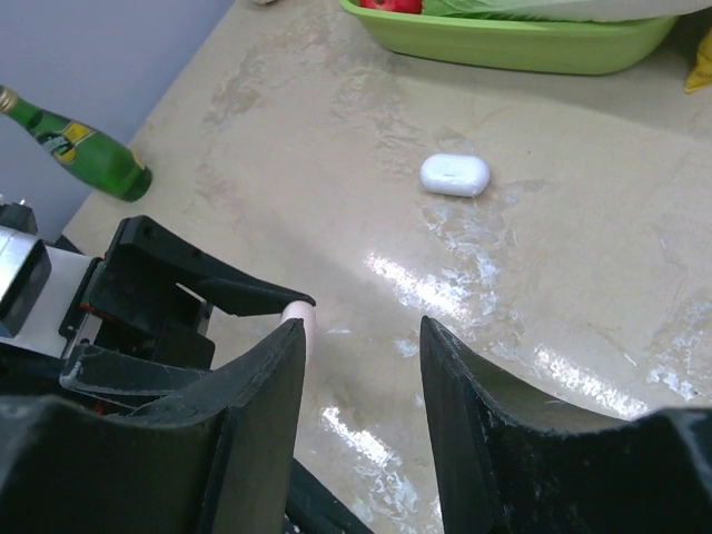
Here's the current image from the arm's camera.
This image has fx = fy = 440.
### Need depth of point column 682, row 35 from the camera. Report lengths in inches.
15.7 inches.

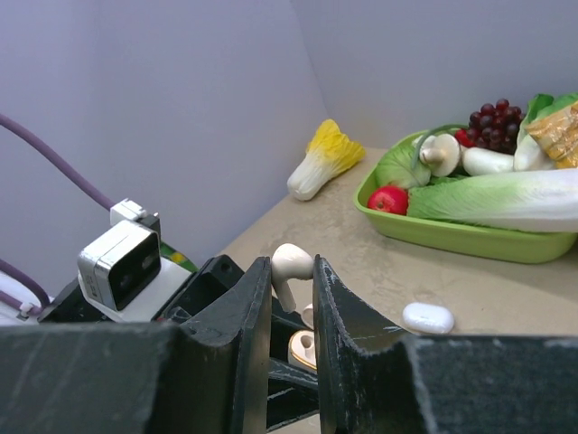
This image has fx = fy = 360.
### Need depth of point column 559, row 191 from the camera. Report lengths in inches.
15.2 inches.

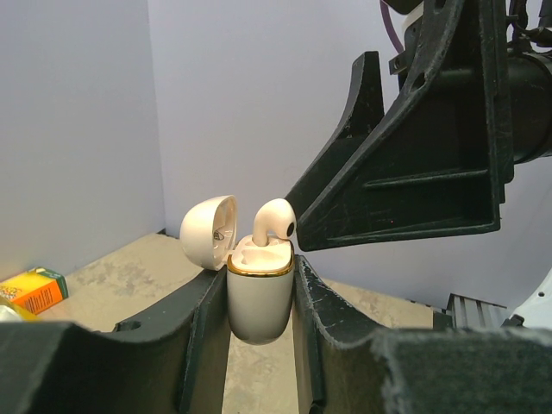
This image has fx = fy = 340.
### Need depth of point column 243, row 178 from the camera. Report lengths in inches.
31.1 inches.

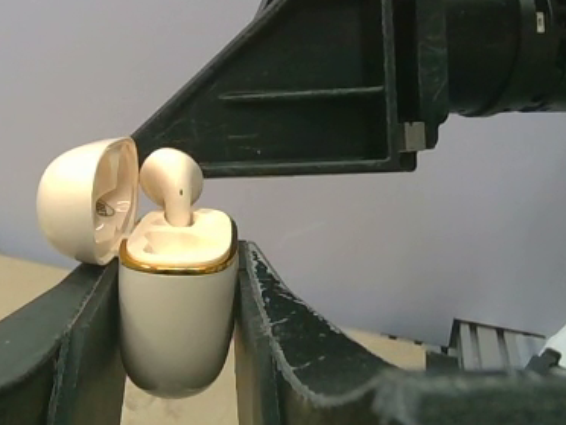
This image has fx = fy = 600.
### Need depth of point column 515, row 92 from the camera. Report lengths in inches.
8.6 inches.

